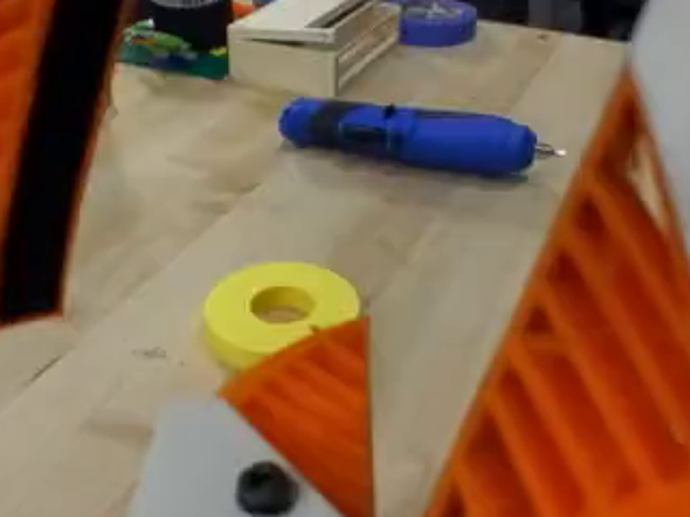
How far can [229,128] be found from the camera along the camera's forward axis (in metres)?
0.70

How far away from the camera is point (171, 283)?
19.62 inches

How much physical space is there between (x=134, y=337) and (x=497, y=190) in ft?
0.99

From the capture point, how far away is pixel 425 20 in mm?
899

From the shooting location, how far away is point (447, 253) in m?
0.53

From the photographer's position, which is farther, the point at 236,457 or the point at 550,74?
the point at 550,74

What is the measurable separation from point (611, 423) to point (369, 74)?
2.404 feet

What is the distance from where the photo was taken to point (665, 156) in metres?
0.10

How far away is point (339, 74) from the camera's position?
2.508 feet

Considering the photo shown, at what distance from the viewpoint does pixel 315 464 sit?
124mm

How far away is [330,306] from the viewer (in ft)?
1.49

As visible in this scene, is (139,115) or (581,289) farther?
(139,115)

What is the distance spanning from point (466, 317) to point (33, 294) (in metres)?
0.33

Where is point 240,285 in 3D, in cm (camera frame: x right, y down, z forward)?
(-6.2, 1.6, 47.1)

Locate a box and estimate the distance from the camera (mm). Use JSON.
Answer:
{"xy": [309, 26], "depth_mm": 754}

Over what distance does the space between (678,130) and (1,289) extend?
14.4 cm

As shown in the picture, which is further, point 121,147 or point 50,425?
point 121,147

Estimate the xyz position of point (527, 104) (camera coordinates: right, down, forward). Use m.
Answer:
(0.175, -0.147, 0.756)
